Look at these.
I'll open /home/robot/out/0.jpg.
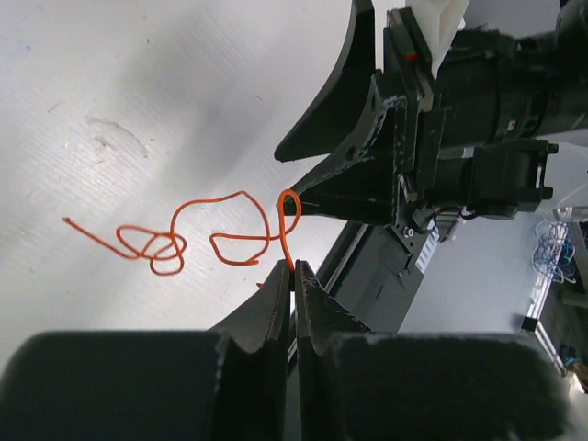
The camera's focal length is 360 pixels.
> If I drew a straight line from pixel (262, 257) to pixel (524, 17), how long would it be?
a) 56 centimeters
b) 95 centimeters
a) 56 centimeters
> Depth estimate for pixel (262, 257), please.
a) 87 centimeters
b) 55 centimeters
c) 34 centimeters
c) 34 centimeters
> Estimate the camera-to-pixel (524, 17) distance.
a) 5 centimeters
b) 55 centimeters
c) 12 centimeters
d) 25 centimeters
b) 55 centimeters
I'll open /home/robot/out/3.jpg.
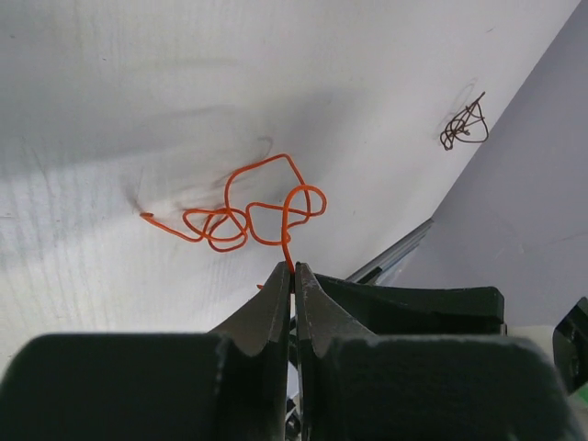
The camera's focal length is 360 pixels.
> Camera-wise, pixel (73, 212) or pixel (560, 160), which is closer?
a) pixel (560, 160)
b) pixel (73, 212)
b) pixel (73, 212)
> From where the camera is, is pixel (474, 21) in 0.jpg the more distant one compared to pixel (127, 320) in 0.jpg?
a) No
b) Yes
b) Yes
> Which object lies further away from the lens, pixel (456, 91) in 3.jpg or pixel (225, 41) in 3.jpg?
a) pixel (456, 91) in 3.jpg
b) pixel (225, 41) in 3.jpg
a) pixel (456, 91) in 3.jpg
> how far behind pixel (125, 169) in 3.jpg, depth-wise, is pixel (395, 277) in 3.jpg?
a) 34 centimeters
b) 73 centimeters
b) 73 centimeters
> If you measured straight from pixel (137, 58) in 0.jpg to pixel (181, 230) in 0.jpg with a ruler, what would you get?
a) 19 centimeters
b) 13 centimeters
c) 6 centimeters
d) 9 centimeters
b) 13 centimeters
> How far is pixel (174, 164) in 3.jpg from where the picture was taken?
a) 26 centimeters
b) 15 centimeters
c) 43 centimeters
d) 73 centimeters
b) 15 centimeters
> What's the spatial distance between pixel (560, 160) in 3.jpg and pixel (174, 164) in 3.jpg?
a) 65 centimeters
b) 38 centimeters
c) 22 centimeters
a) 65 centimeters
